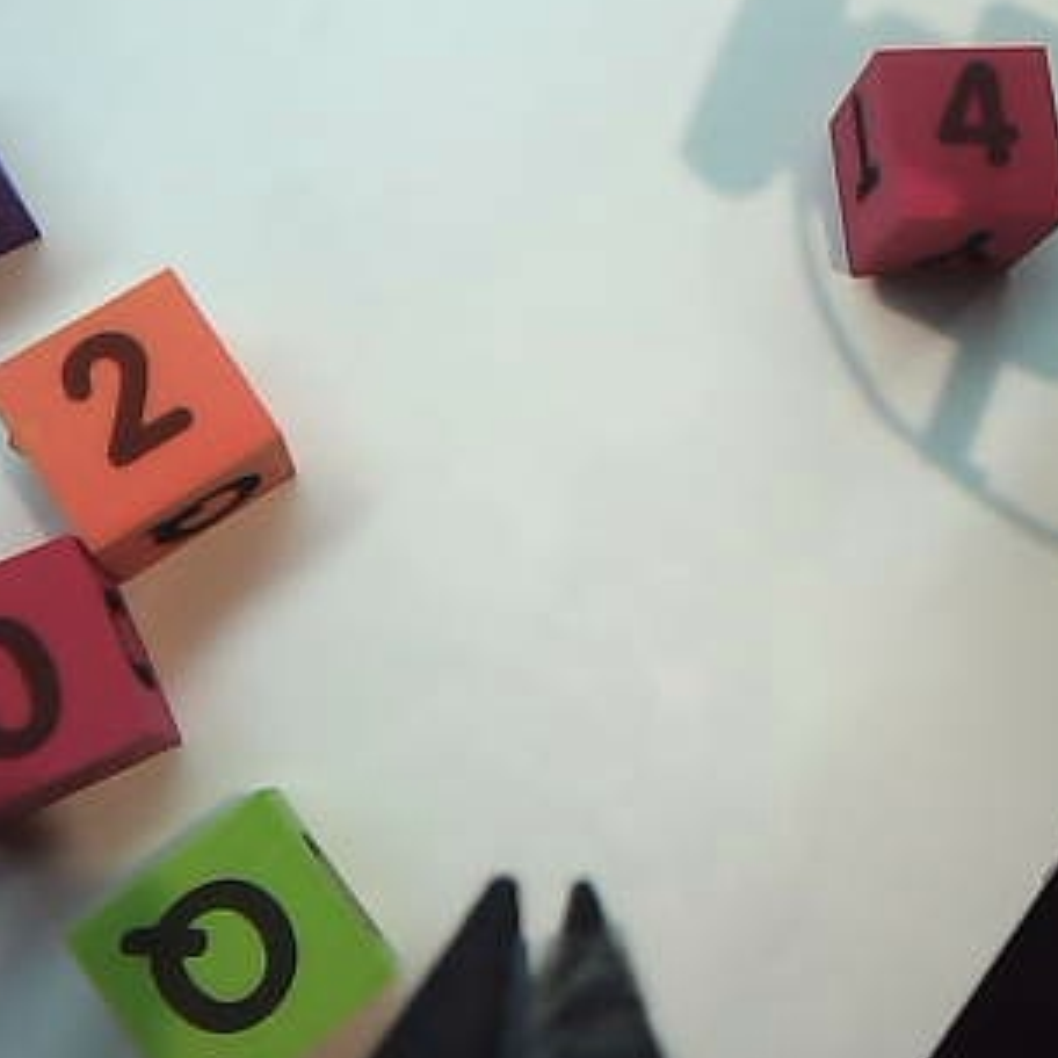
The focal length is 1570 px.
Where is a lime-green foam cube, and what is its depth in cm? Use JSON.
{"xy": [234, 958], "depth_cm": 34.3}
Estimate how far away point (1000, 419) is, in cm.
46.4
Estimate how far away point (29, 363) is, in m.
0.37
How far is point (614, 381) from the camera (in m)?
0.45
